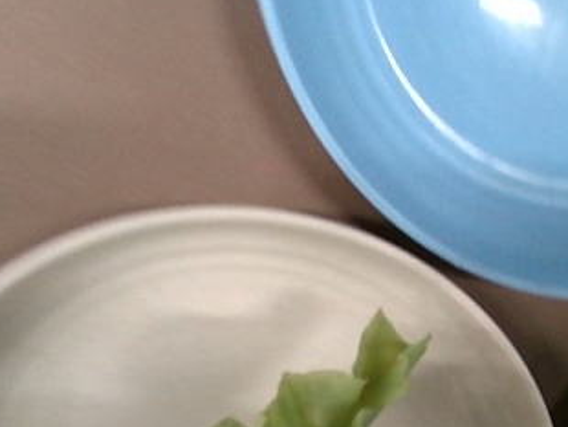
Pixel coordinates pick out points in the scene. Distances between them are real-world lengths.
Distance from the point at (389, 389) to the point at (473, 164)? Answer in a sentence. Between the point at (473, 164) and the point at (389, 389), the distance is 80 millimetres.
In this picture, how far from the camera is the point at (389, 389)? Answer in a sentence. The estimated depth of the point at (389, 389) from the camera is 140 millimetres.
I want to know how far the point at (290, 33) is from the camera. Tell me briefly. The point at (290, 33) is at a depth of 173 millimetres.
